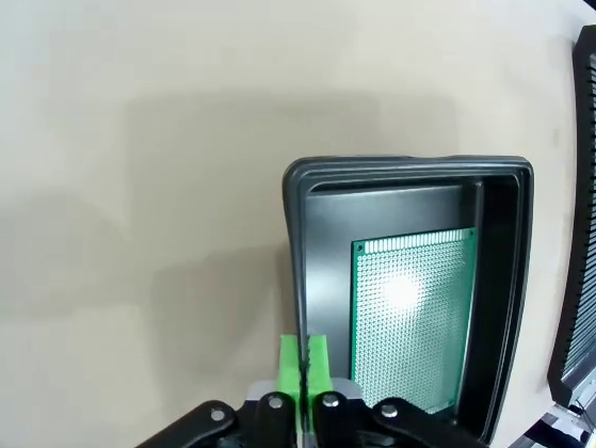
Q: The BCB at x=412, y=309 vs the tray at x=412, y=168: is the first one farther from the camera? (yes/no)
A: yes
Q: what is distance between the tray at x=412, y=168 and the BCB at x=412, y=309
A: 0.081 m
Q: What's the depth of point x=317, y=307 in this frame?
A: 0.169 m
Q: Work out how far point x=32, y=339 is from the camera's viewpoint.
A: 0.140 m
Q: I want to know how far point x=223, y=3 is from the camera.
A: 0.166 m
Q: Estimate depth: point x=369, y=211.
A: 0.168 m
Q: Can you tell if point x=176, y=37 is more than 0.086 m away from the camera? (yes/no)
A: yes
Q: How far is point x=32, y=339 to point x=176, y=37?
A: 0.153 m
